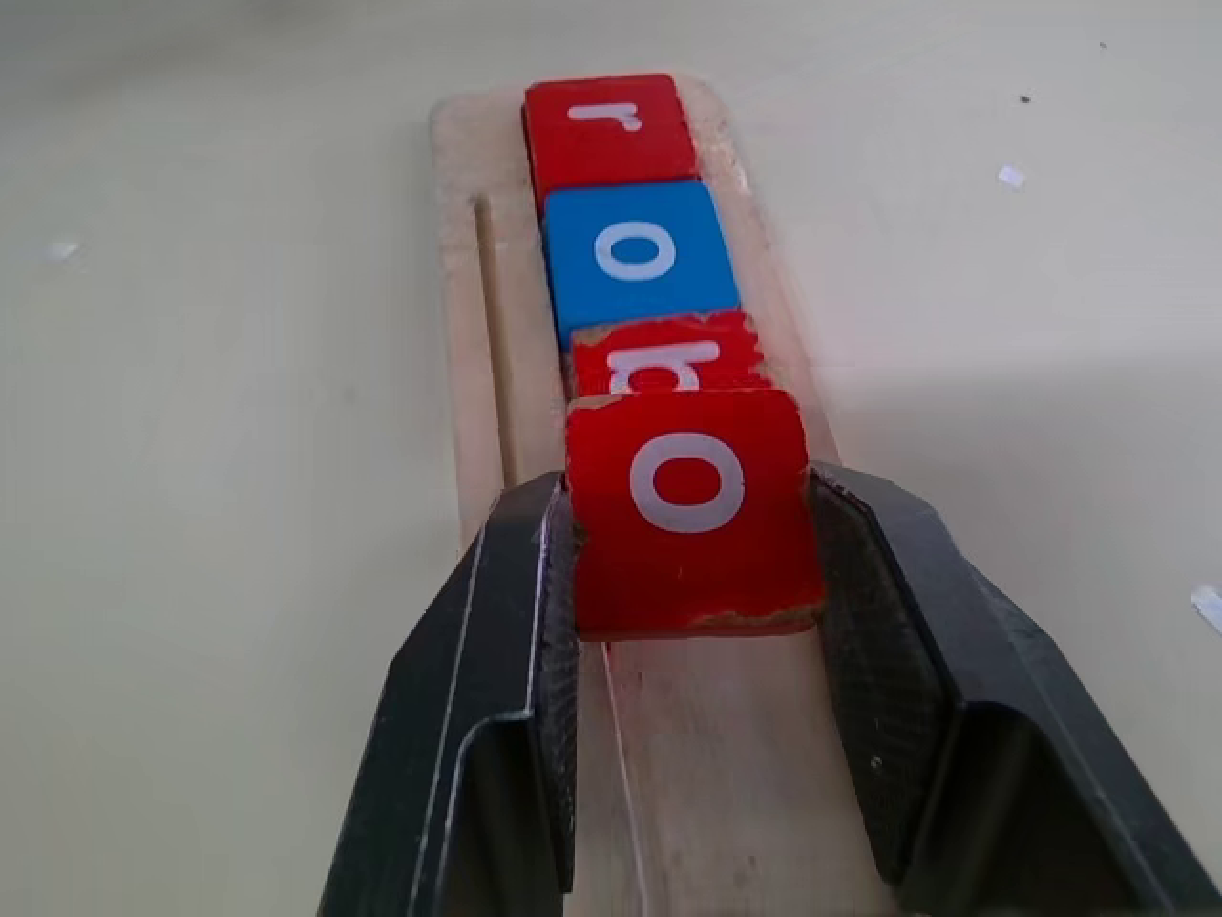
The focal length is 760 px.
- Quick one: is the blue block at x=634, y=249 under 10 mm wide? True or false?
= false
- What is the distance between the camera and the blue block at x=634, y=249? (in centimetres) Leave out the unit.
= 13.3
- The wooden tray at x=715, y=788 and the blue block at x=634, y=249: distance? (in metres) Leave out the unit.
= 0.087
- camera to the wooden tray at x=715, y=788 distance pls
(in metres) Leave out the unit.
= 0.097
